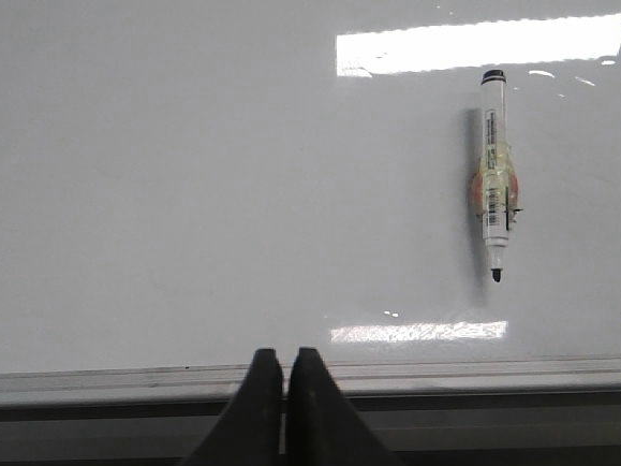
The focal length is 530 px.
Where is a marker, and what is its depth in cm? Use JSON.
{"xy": [493, 187], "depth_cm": 33.1}
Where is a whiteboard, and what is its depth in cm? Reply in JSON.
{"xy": [183, 185], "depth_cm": 35.7}
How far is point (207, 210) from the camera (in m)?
0.352
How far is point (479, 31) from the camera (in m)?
0.383
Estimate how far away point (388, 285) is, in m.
0.338
